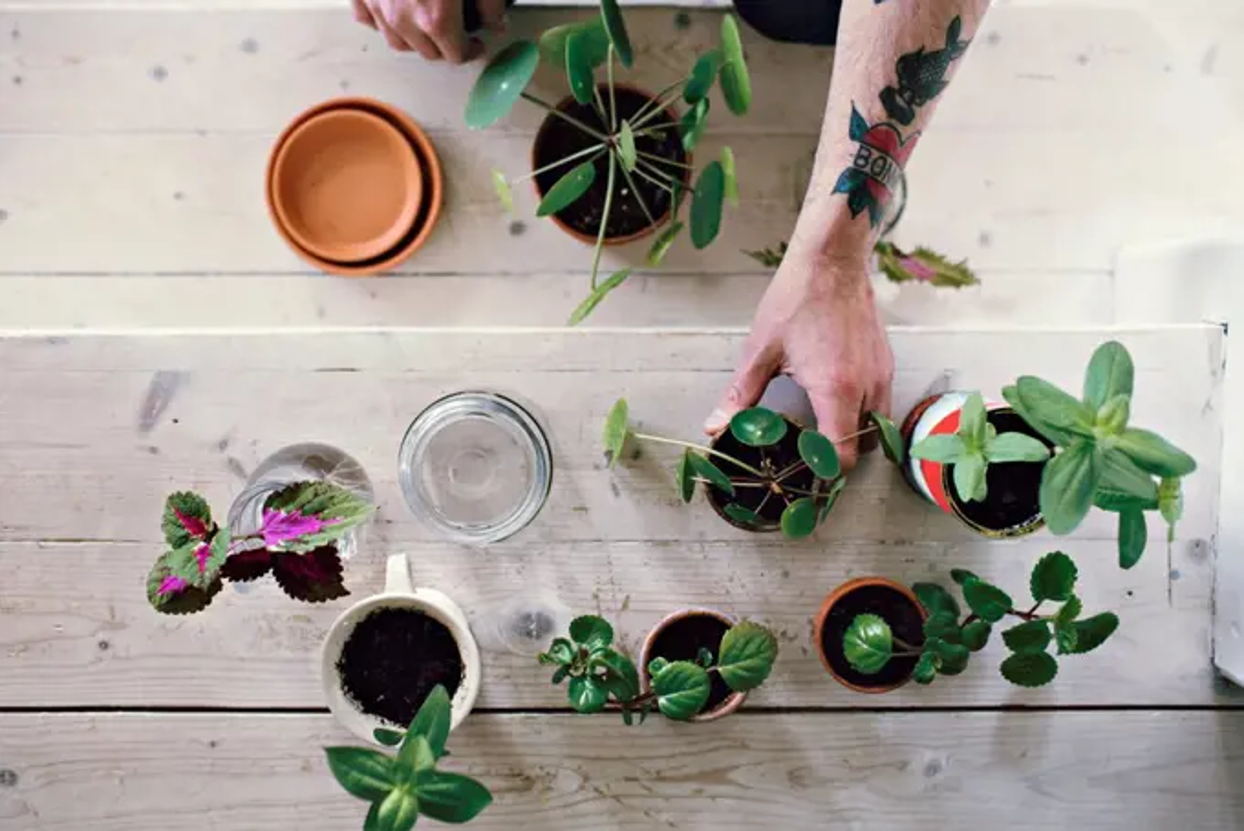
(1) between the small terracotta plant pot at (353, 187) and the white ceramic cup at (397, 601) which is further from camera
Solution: small terracotta plant pot
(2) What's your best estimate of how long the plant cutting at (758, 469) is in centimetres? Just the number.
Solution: 14.9
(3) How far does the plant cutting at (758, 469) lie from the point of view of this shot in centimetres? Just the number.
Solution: 72.0
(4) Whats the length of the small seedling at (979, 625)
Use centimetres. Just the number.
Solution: 13.3
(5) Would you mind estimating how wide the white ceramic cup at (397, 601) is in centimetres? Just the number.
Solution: 8.2
